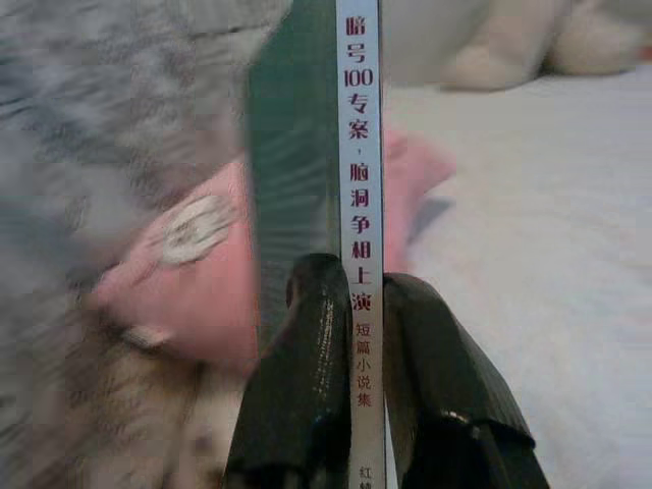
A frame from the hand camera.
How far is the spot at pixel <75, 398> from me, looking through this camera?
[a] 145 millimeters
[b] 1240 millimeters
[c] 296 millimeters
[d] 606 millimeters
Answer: c
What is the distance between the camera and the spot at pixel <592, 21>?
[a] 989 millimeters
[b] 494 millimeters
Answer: a
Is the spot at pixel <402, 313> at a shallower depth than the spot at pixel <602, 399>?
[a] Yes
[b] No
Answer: a
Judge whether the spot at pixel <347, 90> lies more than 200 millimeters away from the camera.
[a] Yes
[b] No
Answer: b
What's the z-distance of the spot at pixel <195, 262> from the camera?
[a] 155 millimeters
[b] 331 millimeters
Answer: b
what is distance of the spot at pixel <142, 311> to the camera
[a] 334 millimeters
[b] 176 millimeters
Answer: a
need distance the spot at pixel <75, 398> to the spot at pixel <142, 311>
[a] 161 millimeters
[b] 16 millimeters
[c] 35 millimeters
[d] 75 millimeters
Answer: d
